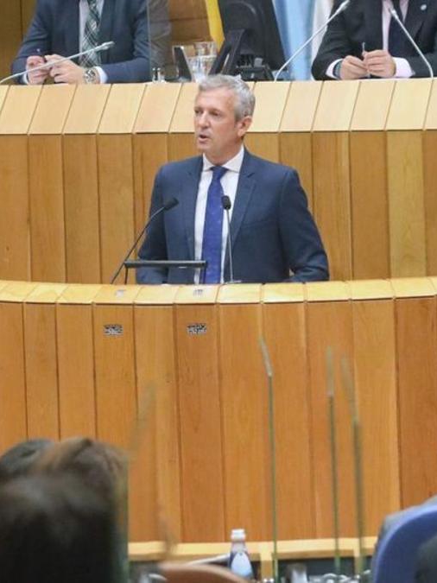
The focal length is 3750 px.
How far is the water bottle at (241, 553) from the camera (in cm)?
895.3
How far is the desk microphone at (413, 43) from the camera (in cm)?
1404.7
